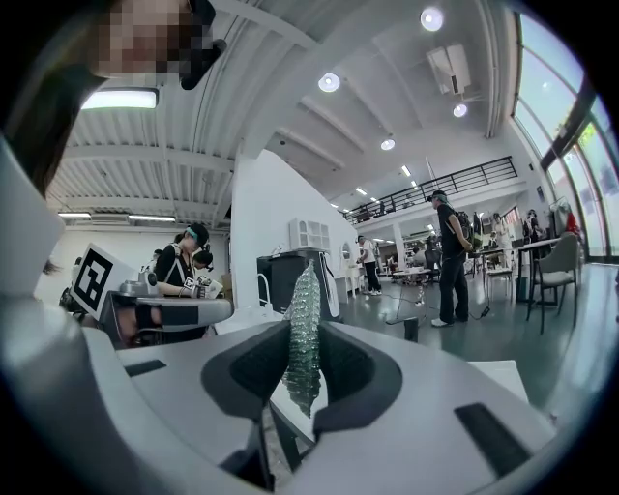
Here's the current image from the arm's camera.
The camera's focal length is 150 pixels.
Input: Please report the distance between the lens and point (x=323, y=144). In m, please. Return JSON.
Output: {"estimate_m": 5.15}
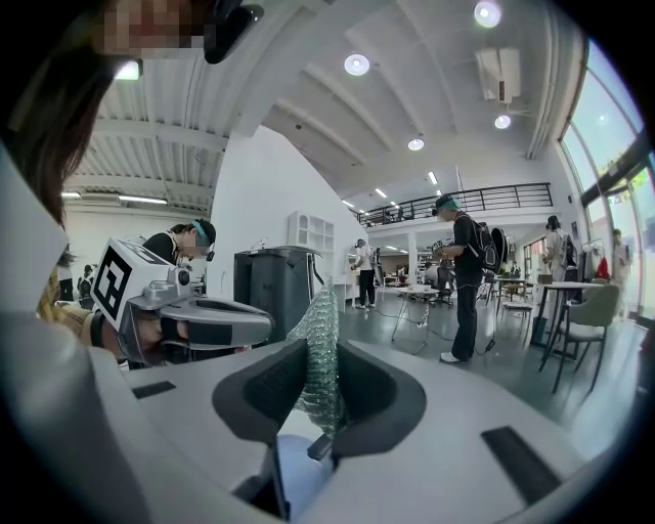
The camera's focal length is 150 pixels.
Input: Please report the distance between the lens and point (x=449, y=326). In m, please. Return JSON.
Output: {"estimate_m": 1.84}
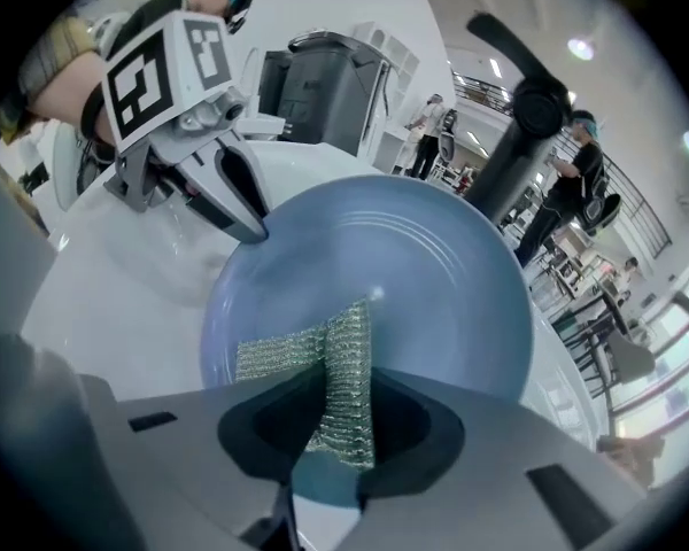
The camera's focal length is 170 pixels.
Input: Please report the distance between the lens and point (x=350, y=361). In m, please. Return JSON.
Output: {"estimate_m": 0.09}
